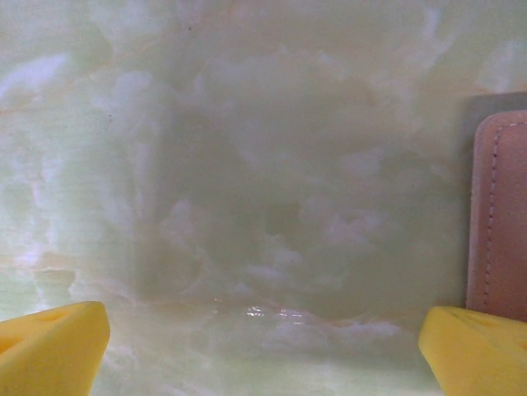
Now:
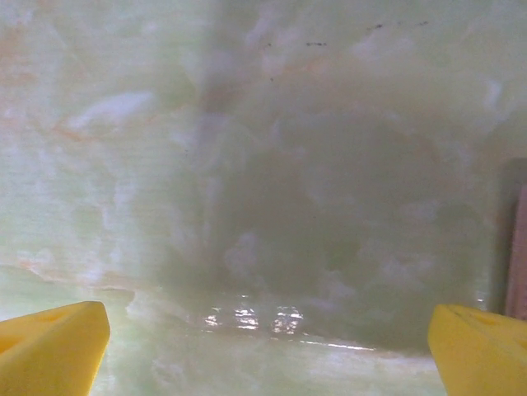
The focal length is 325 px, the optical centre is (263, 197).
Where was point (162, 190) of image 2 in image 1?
[90, 160]
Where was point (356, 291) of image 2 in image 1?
[302, 256]
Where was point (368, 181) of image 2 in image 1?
[303, 133]
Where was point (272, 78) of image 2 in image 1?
[190, 27]
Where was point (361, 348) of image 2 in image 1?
[311, 317]
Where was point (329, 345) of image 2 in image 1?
[278, 315]
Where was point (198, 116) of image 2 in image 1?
[118, 77]
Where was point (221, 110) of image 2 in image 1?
[140, 68]
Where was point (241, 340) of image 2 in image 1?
[187, 316]
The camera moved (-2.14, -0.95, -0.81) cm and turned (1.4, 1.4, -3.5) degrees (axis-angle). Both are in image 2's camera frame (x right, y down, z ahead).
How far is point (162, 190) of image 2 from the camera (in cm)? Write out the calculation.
In image 1: (90, 160)
Lens distortion: small
Without the rotation = (90, 160) rotated by (-1.4, -1.4, 3.5) degrees = (83, 157)
Disparity in x = 83 − 162 = -79 px
Pixels from centre = 83 − 263 = -180 px
Depth = (focal length × move right − pixels from centre × move ahead) ÷ disparity = (325 × (-2.14) − (-180) × (-0.81)) ÷ (-79) = (-695.5 − 145.8) ÷ (-79) = -841.3 ÷ (-79) = 10.6 cm
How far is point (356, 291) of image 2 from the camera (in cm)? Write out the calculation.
In image 1: (302, 256)
Lens distortion: small
Without the rotation = (302, 256) rotated by (-1.4, -1.4, 3.5) degrees = (290, 266)
Disparity in x = 290 − 356 = -66 px
Pixels from centre = 290 − 263 = 27 px
Depth = (focal length × move right − pixels from centre × move ahead) ÷ disparity = (325 × (-2.14) − 27 × (-0.81)) ÷ (-66) = (-695.5 − (-21.87)) ÷ (-66) = -673.63 ÷ (-66) = 10.2 cm
